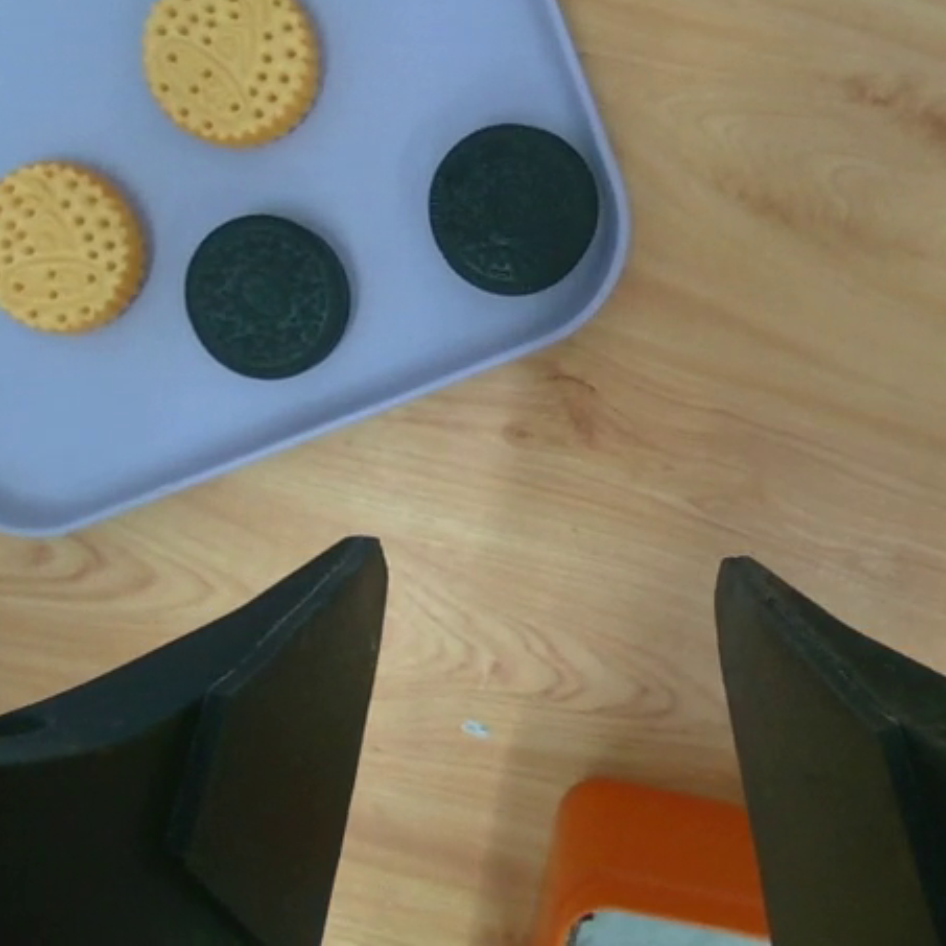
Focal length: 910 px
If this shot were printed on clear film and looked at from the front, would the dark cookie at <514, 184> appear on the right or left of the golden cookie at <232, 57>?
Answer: Right.
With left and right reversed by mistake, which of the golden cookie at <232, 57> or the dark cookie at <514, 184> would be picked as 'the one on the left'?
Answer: The dark cookie.
